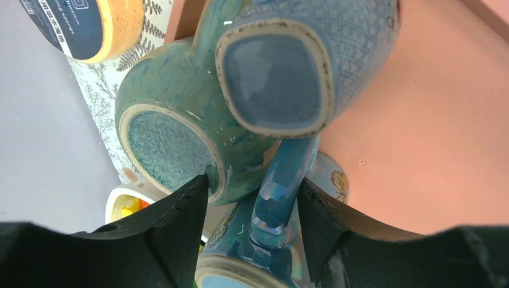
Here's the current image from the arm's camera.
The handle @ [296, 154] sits 4.3cm from the gripper's fingertips.
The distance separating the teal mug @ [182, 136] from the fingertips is 4.7cm.
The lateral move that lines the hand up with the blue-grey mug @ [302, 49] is 1.6cm to the right.
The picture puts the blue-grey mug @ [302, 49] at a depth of 7.6cm.
